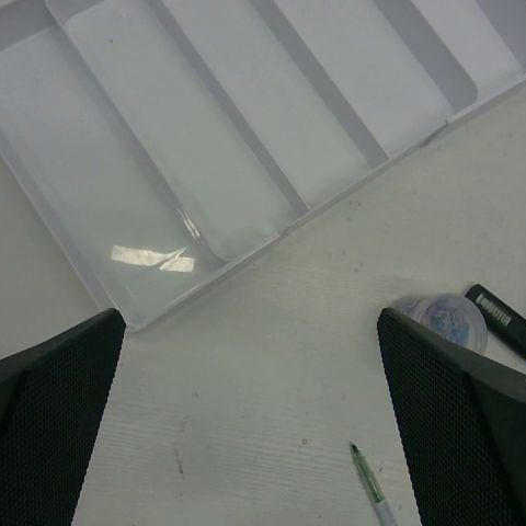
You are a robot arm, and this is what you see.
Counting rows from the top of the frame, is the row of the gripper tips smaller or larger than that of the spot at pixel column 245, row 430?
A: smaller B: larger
A
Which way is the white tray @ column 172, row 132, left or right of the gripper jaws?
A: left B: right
A
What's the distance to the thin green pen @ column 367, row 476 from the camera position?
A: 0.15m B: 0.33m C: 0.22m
B
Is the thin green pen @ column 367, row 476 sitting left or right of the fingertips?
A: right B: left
A
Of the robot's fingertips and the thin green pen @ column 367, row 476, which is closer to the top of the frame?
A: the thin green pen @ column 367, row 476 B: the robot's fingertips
B
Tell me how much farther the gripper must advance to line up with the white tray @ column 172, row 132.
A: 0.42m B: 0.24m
B
